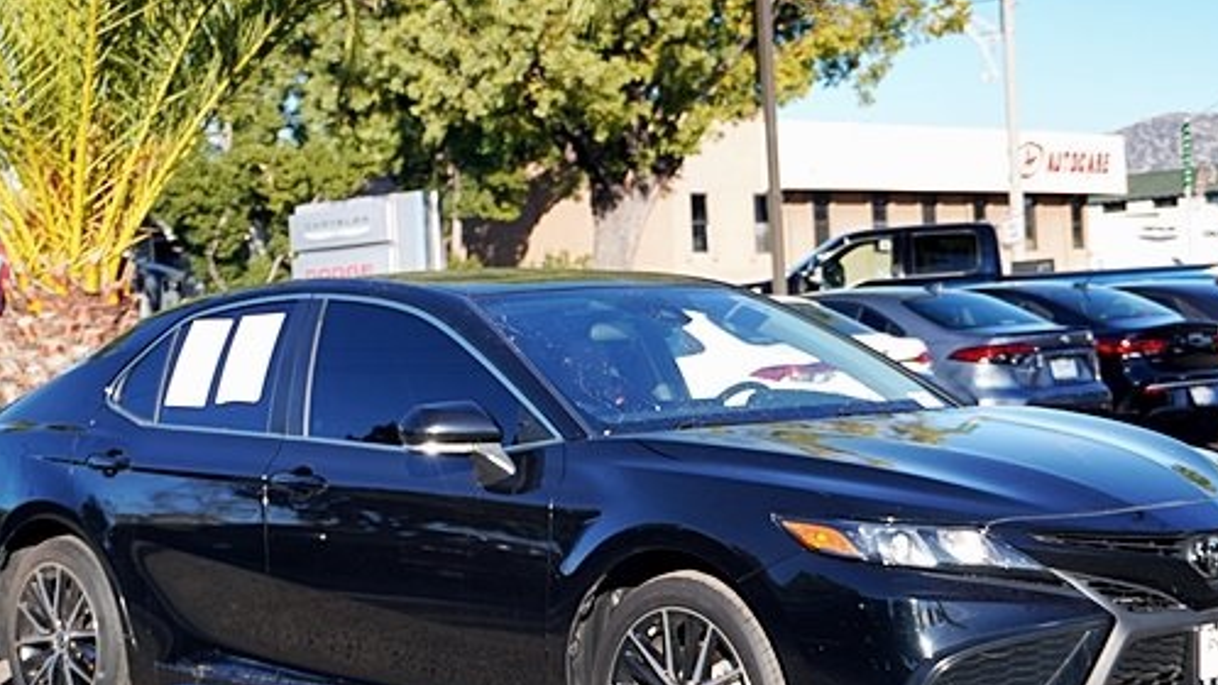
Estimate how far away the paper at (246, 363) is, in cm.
768.9
